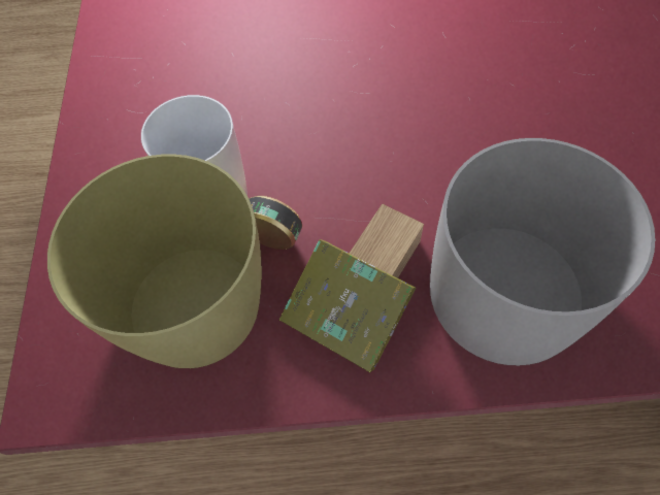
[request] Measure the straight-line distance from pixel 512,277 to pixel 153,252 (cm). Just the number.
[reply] 49.4
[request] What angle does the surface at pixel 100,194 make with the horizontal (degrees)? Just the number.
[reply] 88
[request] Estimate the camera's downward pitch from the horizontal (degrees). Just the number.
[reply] 61
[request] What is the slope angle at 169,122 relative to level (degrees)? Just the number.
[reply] 89
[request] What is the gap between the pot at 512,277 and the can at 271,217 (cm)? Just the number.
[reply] 18.2
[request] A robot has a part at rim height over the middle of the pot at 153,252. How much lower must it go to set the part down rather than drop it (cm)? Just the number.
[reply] 18.7
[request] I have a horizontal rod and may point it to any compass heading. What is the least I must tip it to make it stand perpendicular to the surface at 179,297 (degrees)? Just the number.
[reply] 90
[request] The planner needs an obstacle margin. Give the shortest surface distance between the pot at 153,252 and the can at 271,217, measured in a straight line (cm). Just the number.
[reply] 1.9
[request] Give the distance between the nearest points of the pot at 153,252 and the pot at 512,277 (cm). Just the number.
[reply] 20.1
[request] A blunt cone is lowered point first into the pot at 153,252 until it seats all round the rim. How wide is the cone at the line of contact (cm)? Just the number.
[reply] 21.8
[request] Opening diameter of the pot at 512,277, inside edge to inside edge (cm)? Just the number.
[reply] 21.2
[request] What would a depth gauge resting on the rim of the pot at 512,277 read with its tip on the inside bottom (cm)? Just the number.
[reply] 18.6
